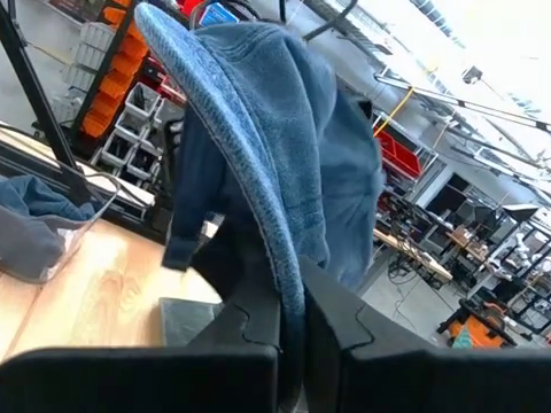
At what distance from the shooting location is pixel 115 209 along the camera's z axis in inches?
24.78

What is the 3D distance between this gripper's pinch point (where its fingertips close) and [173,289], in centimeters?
50.6

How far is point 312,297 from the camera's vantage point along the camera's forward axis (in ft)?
0.254

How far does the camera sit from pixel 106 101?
2442 millimetres

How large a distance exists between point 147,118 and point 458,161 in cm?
460.2

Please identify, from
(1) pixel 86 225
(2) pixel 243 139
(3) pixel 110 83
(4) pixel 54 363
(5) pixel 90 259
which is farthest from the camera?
(3) pixel 110 83

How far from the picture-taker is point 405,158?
187.35 inches

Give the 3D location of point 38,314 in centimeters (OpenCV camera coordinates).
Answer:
(-26.5, 12.1, 38.7)

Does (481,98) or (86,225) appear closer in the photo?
(86,225)

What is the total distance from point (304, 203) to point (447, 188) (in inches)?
219.47

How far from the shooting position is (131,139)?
214.2cm

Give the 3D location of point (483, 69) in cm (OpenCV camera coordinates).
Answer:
(262.7, -173.8, 486.8)

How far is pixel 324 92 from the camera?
13.6 centimetres

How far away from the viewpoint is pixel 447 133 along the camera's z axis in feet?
17.505

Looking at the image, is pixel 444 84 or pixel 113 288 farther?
pixel 444 84

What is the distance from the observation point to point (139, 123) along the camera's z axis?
7.005 ft

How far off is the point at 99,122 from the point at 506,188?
203.12 inches

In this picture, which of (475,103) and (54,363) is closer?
(54,363)

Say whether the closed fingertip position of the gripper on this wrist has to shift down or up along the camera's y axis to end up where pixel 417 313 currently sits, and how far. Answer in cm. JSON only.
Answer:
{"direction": "down", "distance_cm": 113.9}

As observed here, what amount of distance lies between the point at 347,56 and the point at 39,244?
17.788ft

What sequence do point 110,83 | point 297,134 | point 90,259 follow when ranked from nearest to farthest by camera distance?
point 297,134, point 90,259, point 110,83

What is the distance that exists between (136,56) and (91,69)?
42.2 cm

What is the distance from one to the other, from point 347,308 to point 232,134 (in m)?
0.044

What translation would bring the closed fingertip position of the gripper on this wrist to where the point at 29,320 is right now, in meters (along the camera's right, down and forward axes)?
(-0.269, 0.104, 0.265)

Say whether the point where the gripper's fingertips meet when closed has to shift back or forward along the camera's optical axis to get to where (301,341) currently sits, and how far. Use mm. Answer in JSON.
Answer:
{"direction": "back", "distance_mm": 28}

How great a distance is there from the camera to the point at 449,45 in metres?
4.779

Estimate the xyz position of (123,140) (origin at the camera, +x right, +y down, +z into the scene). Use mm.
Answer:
(-932, -403, 2184)
